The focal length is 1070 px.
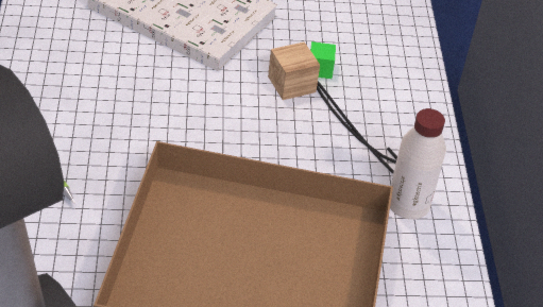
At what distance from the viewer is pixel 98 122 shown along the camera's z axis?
122.8 cm

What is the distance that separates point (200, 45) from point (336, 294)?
15.30 inches

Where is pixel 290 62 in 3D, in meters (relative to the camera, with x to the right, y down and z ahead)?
(0.023, -0.108, 1.261)

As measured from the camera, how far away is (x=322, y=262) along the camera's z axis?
43.56 inches

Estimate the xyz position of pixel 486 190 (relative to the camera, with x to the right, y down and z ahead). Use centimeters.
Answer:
(40.2, 7.0, 198.2)

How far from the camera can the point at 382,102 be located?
1.291 meters

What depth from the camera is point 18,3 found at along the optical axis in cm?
136.4

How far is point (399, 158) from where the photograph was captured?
3.682 feet

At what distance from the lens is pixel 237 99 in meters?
1.274

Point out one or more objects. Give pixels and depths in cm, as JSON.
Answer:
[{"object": "book", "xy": [183, 7], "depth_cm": 135.4}, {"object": "block", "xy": [293, 70], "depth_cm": 125.1}, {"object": "bottle", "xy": [419, 166], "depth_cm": 110.3}]

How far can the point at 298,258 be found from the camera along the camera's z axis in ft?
3.635

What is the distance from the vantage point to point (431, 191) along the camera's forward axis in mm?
1140
